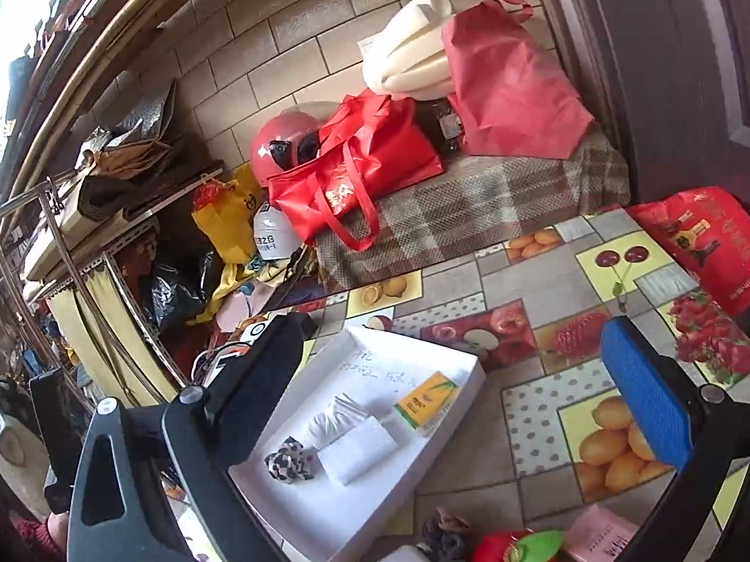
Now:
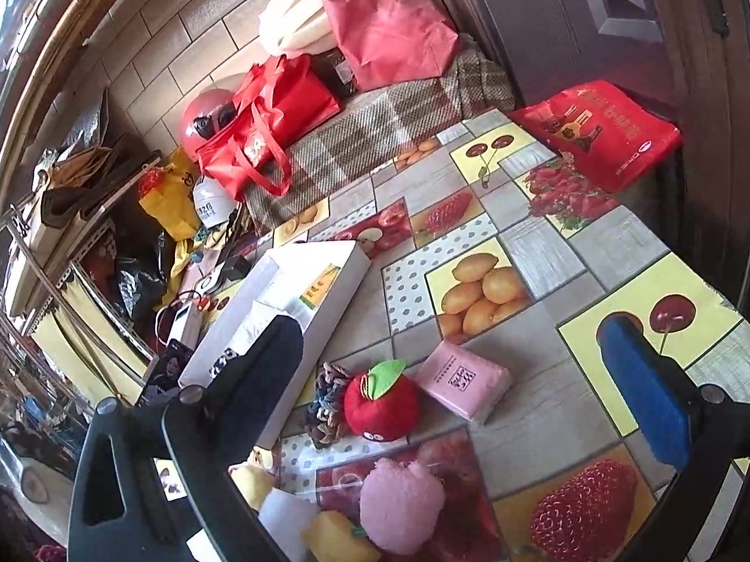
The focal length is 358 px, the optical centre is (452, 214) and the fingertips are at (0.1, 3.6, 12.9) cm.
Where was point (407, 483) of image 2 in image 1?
out of view
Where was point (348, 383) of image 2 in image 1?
[481, 543]
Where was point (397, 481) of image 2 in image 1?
out of view
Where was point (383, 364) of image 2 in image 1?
[538, 536]
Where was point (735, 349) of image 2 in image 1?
out of view
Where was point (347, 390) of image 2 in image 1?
[482, 553]
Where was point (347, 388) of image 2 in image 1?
[482, 550]
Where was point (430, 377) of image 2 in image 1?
[581, 543]
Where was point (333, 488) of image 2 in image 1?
out of view
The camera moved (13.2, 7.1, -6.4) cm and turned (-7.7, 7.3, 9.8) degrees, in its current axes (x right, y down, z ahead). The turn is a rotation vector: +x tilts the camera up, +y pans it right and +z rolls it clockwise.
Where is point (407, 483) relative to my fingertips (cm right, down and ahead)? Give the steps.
Match in image 1: out of view, so can't triangulate
Depth ≈ 19.5 cm
Right of the camera ≈ -3.1 cm
Down from the camera ≈ 18.7 cm
Offset = (right, down, depth) - fingertips = (-3.1, 18.7, 19.5) - (0.1, 3.6, 12.9) = (-3.2, 15.1, 6.6) cm
Would closing now pinch that exact spot? no
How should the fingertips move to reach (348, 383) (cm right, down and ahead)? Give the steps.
Match in image 1: (481, 543)
Lens distortion: too large to triangulate
Depth ≈ 31.6 cm
Right of the camera ≈ -10.2 cm
Down from the camera ≈ 16.8 cm
Offset = (right, down, depth) - fingertips = (-10.2, 16.8, 31.6) - (0.1, 3.6, 12.9) = (-10.3, 13.2, 18.7) cm
Would closing now pinch that exact spot? no
